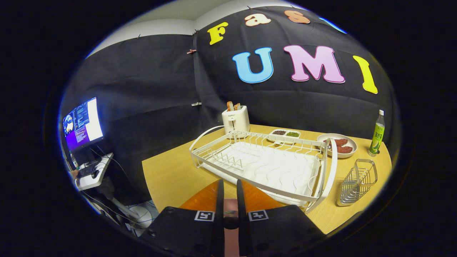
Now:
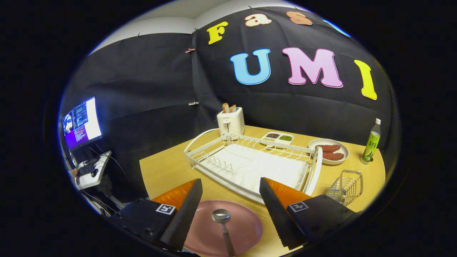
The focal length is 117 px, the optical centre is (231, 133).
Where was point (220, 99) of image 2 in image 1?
[223, 98]
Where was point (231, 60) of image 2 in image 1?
[233, 59]
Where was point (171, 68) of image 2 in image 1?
[173, 69]
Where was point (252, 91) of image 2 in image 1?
[256, 90]
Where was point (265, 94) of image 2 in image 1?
[269, 91]
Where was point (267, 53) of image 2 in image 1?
[269, 51]
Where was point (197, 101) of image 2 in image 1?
[200, 102]
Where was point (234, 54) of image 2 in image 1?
[236, 53]
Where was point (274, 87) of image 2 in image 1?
[278, 85]
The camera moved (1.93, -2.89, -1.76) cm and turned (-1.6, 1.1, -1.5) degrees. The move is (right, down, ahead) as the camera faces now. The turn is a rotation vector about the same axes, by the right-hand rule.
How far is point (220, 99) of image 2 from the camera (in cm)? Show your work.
Match in image 1: (223, 98)
Lens distortion: too large to triangulate
Depth by eye ≈ 96.0 cm
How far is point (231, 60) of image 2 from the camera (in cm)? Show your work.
Match in image 1: (233, 59)
Lens distortion: too large to triangulate
Depth by eye ≈ 73.3 cm
